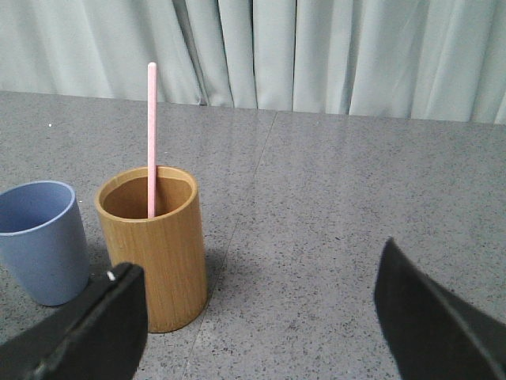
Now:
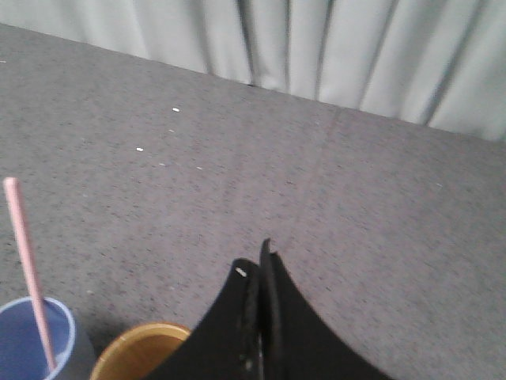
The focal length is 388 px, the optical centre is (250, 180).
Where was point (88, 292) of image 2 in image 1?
hidden
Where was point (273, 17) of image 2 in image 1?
[211, 40]
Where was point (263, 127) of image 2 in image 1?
[215, 126]
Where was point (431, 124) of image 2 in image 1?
[350, 113]
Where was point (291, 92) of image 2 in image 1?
[236, 104]
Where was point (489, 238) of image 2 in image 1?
[406, 168]
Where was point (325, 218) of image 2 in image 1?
[273, 171]
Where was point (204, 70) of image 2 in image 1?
[161, 100]
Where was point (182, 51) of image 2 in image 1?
[141, 85]
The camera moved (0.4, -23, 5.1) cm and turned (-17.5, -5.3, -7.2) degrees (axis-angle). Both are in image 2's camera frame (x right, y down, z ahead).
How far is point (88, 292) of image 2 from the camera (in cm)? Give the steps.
In image 1: hidden, so can't triangulate
Depth by eye ≈ 43.1 cm
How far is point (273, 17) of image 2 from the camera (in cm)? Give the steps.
In image 1: (211, 40)
Lens distortion: small
Corrected for the turn = (211, 40) rotated by (17.5, 5.3, 7.2) degrees = (273, -117)
Parallax in y = -117 − 17 = -134 px
Pixels from centre = -117 − 180 = -297 px
Depth = (focal length × move down − pixels from centre × move ahead) / parallax = (388 × (-23) − (-297) × 5.1) / (-134) = (-8924 − (-1514.7)) / (-134) = -7409.3 / (-134) = 55.3 cm
